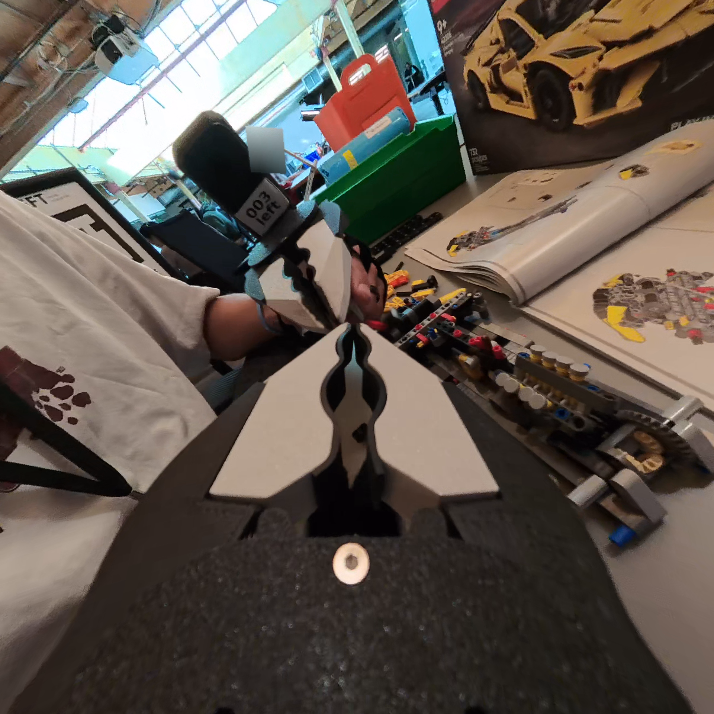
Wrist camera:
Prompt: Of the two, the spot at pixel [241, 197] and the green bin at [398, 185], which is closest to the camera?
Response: The spot at pixel [241, 197].

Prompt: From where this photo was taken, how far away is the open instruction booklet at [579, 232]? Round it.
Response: 0.23 m.

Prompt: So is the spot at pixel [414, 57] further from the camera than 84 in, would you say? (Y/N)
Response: Y.

